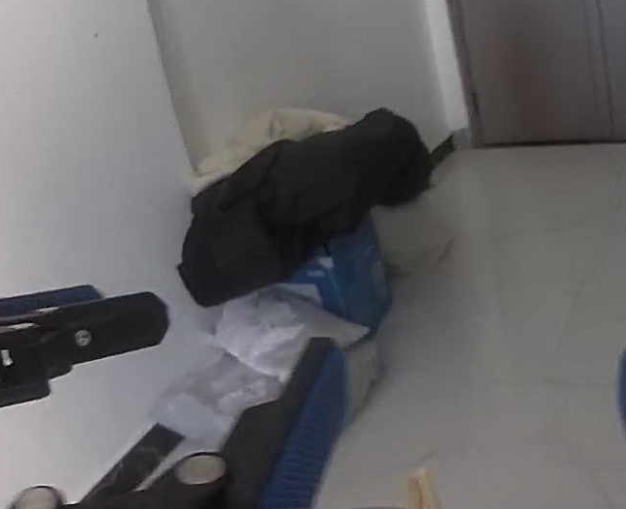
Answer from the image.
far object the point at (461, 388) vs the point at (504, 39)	The point at (504, 39).
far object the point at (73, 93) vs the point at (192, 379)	The point at (192, 379).
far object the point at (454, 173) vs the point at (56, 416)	The point at (454, 173).
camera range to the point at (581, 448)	93 cm.
